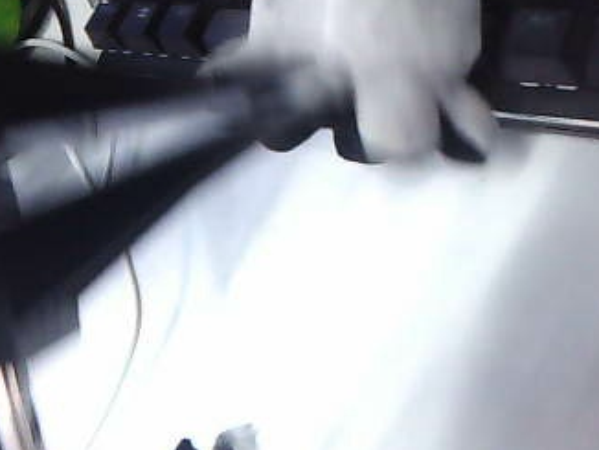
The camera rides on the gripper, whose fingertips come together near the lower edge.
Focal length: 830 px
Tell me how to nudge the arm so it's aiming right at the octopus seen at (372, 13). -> right: 1 inch, up: 0 inches
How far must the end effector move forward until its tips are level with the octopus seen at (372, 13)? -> 5 inches
